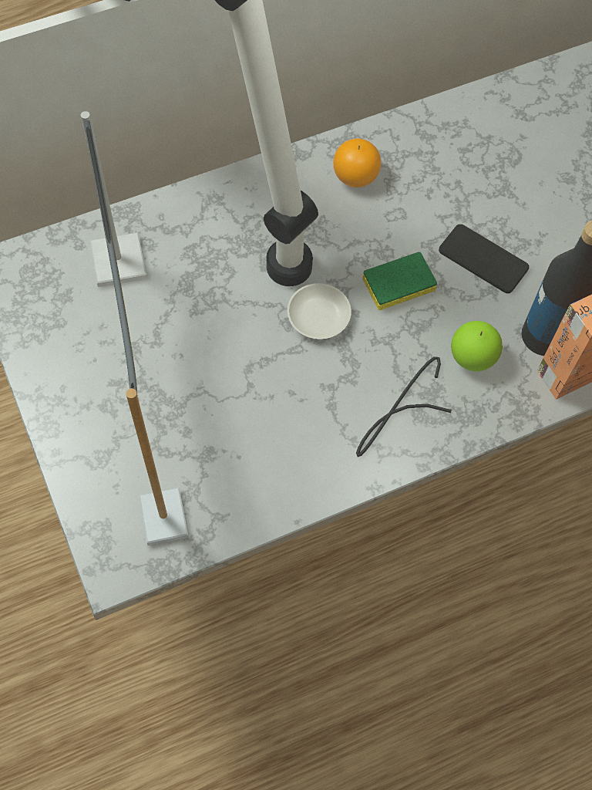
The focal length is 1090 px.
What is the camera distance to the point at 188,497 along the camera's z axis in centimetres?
162.2

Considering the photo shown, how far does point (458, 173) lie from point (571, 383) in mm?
448

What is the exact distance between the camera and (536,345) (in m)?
1.72

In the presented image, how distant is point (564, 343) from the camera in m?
1.60

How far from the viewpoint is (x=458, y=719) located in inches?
91.80

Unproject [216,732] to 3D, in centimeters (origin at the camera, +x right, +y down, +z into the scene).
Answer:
(-16.9, 71.5, 230.9)

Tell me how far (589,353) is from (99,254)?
0.79 m

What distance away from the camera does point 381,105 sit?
213.9 centimetres

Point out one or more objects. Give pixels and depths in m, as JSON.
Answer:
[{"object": "bowl", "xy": [319, 311], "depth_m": 1.760}]

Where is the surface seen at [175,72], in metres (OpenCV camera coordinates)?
(-0.201, -0.538, 1.818)

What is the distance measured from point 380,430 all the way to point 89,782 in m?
1.10

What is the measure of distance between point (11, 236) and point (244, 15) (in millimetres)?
832

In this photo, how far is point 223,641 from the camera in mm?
2392

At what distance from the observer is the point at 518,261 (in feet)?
5.92

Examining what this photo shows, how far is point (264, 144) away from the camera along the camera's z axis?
59.85 inches

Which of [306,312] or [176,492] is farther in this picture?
[306,312]

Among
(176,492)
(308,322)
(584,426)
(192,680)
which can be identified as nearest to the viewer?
(176,492)

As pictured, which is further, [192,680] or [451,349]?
[192,680]
